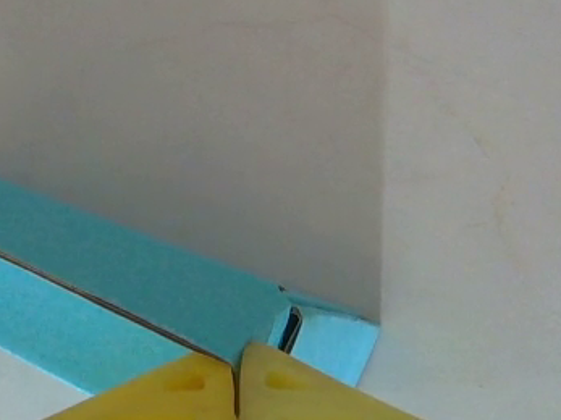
* **3D dist pixel <547, 16> to pixel <262, 102> (cm):** 10.5
* **pixel <262, 102> distance to camera (cm):** 24.9
* **depth to pixel <219, 246> (cm):** 24.9
* **viewer distance to pixel <259, 369> (cm):** 8.6
* **Euclidean pixel <259, 369>–pixel <236, 259> (cm):** 16.1
* **pixel <164, 25> depth value (cm):** 26.6
* **distance from camera to pixel <196, 212> (cm):** 25.3
